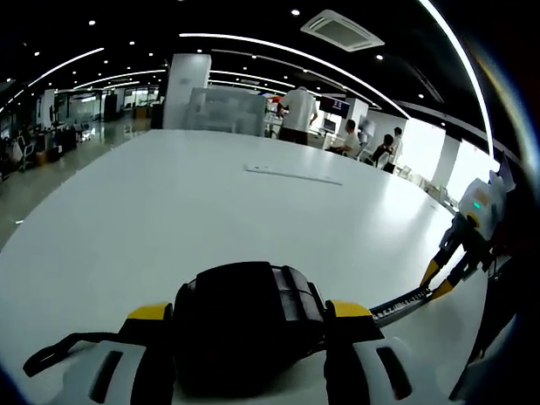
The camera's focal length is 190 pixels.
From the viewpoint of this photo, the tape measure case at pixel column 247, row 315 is 2.5 inches away.
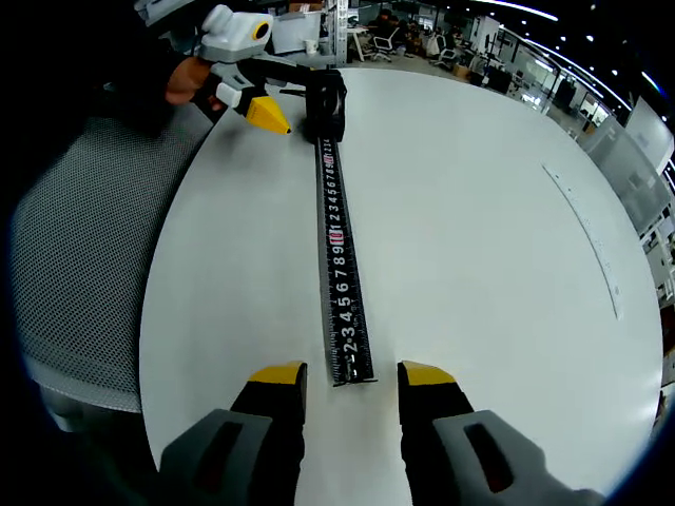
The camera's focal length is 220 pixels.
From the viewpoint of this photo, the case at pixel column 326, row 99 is 7.8 inches away.
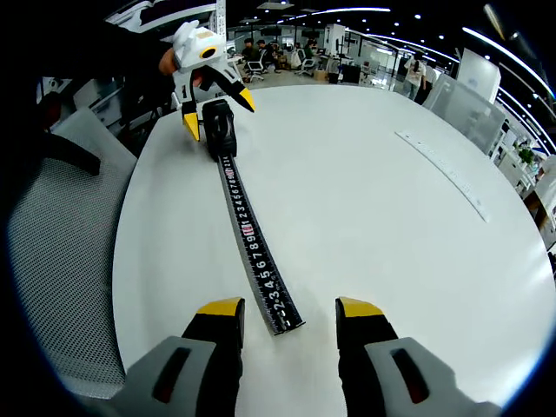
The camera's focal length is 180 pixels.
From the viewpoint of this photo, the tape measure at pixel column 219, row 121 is 9.1 inches away.
